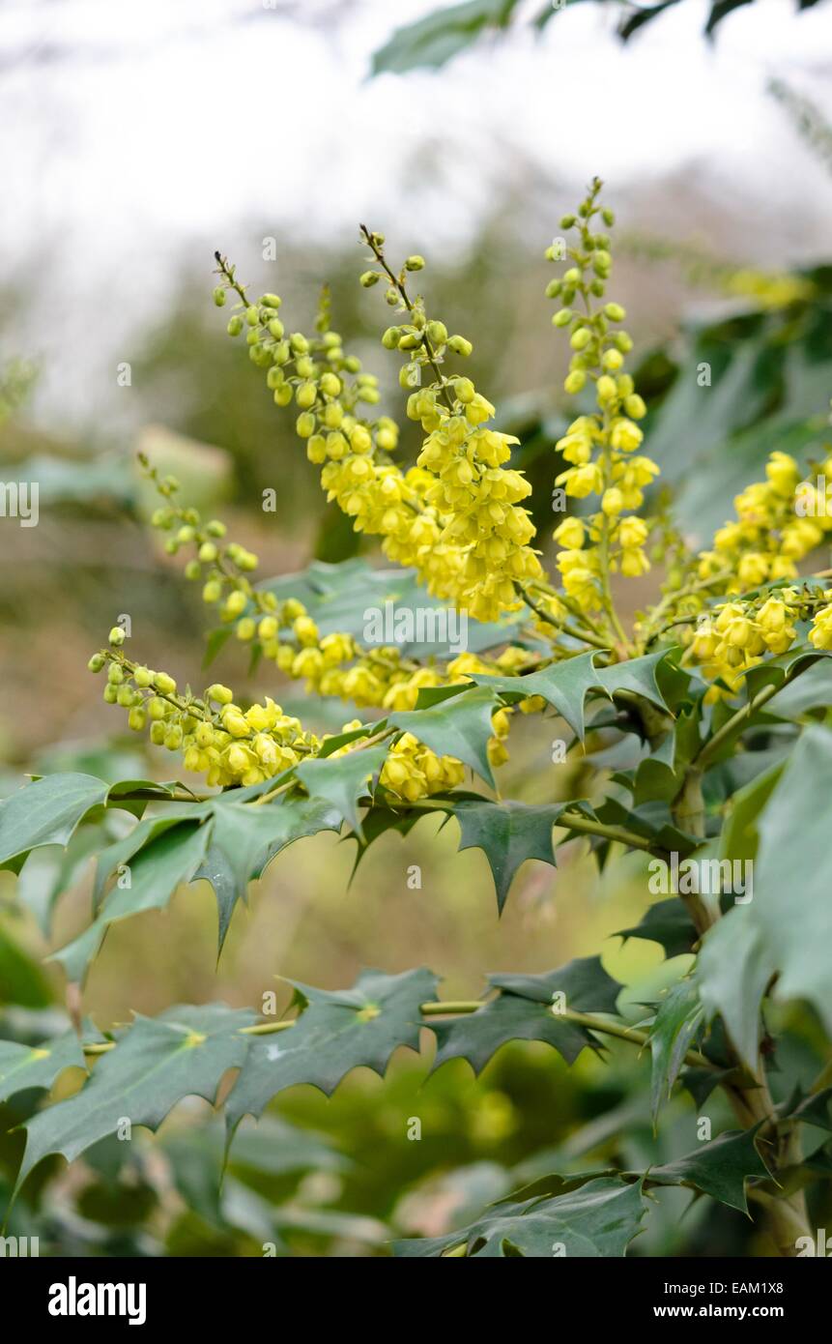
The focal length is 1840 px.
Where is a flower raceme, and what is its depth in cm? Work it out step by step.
Pixel: (598, 429)
Edge pixels: (590, 187), (618, 634)
Span in pixels = √((618 − 590)² + (634 − 187)²) = 448 px
Physical span ≈ 13.7 cm
Distance from the camera = focal length × physical span / span in pixels = 1840 × 13.7 / 448 = 56.3 cm
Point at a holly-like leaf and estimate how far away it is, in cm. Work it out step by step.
Pixel: (385, 595)
Edge pixels: (267, 581), (511, 640)
Span in pixels = √((511 − 267)² + (640 − 581)²) = 251 px
Physical span ≈ 9.0 cm
Distance from the camera = focal length × physical span / span in pixels = 1840 × 9.0 / 251 = 66.0 cm
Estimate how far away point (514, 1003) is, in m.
0.605
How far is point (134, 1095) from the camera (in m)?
0.562
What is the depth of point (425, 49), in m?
0.810
